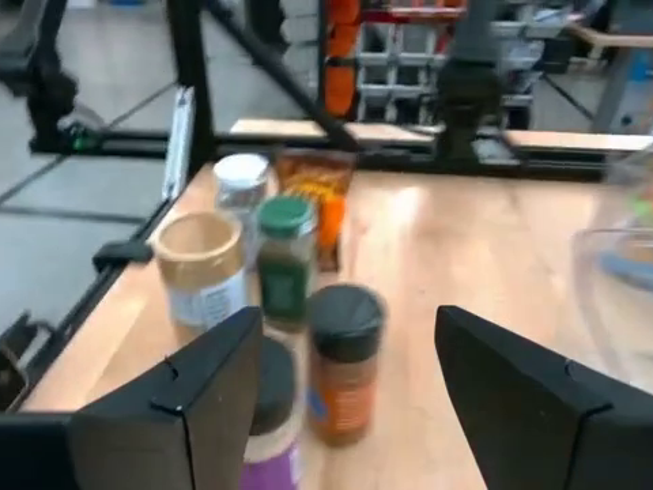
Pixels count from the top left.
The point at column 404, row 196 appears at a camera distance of 569 millimeters.
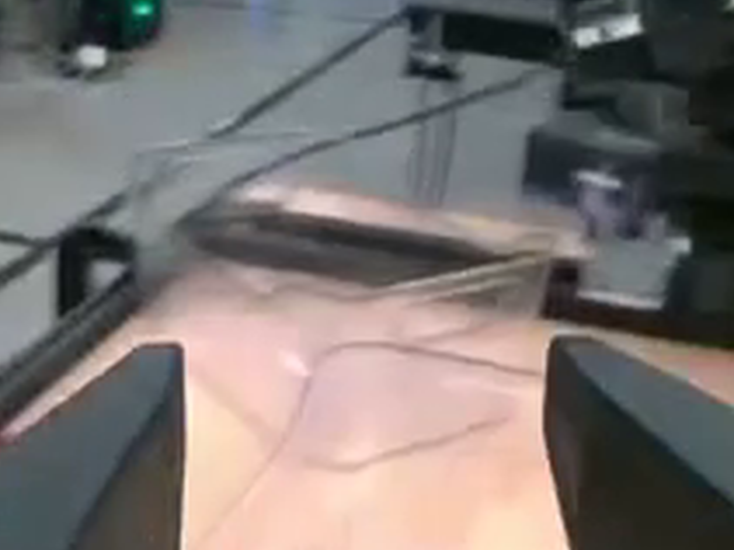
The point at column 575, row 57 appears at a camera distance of 600 millimeters.
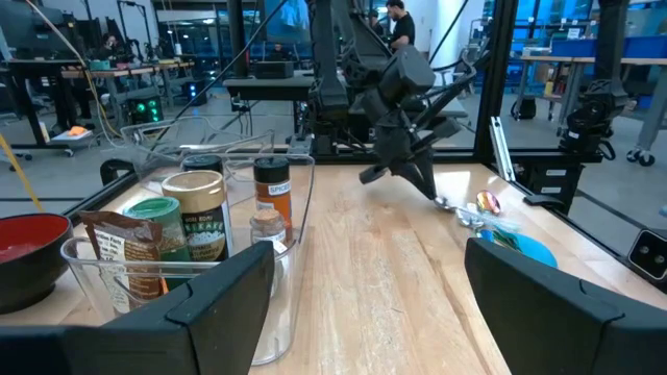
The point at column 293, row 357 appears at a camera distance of 282 millimeters.
